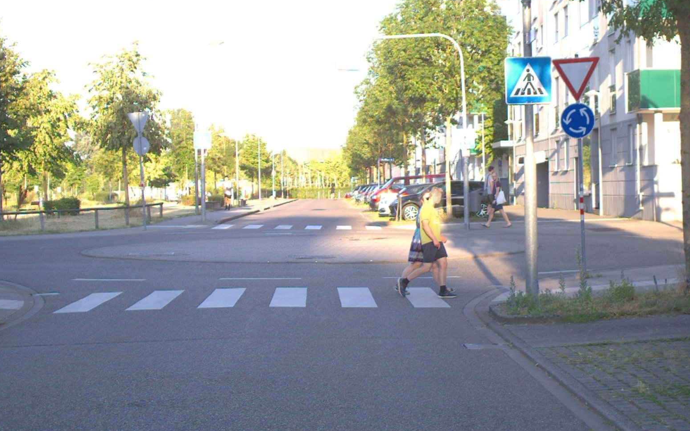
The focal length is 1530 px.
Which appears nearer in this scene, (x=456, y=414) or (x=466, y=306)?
(x=456, y=414)

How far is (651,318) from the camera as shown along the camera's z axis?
57.2ft

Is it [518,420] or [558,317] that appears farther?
[558,317]

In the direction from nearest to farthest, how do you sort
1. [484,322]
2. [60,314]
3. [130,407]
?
[130,407], [484,322], [60,314]

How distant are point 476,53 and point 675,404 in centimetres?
4280

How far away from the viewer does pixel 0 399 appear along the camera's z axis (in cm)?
1190

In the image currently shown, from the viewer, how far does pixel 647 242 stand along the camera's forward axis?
3817cm

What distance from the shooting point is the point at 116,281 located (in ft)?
92.0

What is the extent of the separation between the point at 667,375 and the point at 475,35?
4288 centimetres

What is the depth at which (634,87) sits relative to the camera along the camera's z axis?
53265 millimetres

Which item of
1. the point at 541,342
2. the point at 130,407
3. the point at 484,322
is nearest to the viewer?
the point at 130,407

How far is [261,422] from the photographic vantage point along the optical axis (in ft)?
33.9

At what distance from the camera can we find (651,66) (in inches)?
1959

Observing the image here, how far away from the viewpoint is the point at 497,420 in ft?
34.1

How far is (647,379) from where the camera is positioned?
1248cm

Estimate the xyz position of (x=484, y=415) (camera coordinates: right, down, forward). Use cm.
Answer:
(99, 140, 1080)

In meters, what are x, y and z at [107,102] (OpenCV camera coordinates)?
(-8.88, -4.21, 57.27)

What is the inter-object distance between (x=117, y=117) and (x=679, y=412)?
48.0m

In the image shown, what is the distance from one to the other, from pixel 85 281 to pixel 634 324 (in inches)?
538

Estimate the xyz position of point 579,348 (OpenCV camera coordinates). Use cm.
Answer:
(231, 130, 1504)

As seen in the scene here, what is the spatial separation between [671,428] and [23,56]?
4077 cm

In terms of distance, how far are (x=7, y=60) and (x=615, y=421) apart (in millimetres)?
40277

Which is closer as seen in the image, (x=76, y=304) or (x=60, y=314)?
(x=60, y=314)
